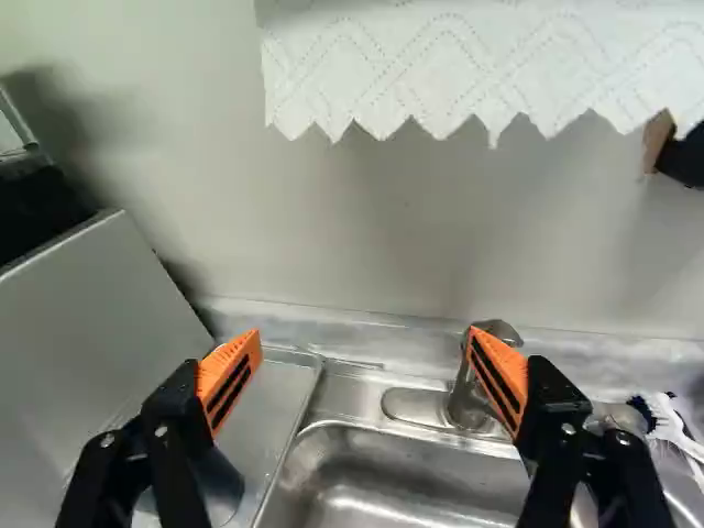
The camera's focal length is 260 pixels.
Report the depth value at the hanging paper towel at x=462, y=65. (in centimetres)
10.2
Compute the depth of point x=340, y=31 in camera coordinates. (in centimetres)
10.7
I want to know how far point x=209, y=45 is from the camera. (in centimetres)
27.7
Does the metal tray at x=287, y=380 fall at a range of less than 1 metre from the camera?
Yes
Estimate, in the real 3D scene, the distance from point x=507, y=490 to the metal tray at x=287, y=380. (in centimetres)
40.3
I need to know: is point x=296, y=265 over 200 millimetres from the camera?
Yes
